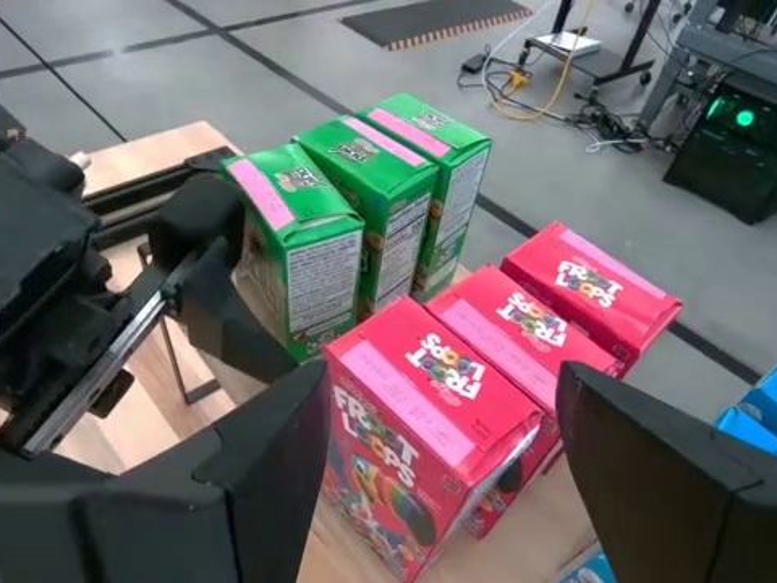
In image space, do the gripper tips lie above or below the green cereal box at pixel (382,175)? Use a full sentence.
The gripper tips appear below the green cereal box at pixel (382,175) in the photo.
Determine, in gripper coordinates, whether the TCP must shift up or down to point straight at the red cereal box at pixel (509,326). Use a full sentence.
For pointing at the red cereal box at pixel (509,326), the required vertical shift in gripper coordinates is down.
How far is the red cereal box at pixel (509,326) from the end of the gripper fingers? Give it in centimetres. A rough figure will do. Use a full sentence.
The distance from the fingertips to the red cereal box at pixel (509,326) is 10 cm.
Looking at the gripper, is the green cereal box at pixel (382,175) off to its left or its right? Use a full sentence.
To reach the green cereal box at pixel (382,175), the hand has to go left.
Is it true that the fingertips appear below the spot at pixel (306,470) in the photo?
No.
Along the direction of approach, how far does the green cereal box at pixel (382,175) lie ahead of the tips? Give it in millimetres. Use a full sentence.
The forward offset of the green cereal box at pixel (382,175) from the gripper's fingertips along the tool axis is 176 mm.
